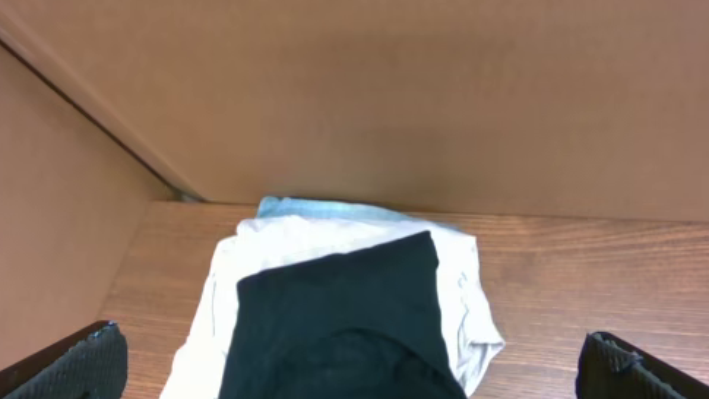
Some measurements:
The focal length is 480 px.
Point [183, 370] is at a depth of 43.8 centimeters.
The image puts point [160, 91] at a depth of 41.2 centimeters.
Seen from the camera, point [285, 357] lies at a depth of 38.3 centimeters.
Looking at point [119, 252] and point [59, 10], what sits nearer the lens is point [59, 10].
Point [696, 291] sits 46.5 centimeters from the camera.
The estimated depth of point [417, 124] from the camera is 40.2 centimeters.
